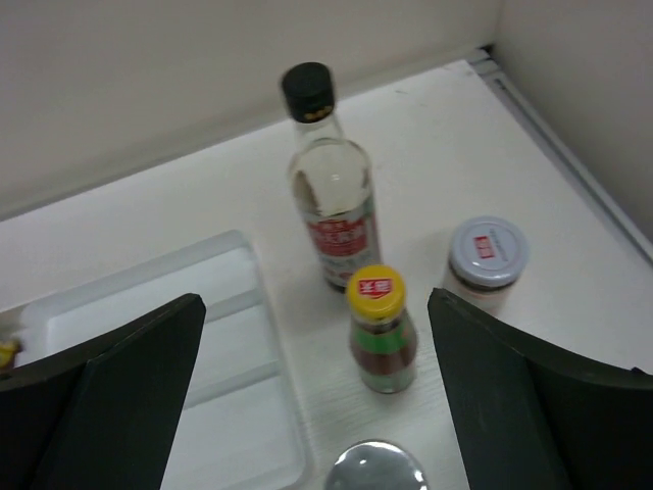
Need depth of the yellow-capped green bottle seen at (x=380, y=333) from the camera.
Approximately 238 mm.
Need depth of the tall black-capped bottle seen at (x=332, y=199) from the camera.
Approximately 294 mm.
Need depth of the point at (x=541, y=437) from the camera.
Approximately 70 mm.
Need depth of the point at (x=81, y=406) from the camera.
Approximately 77 mm.
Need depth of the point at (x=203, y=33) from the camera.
Approximately 472 mm.
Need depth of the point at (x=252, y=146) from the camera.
Approximately 567 mm.
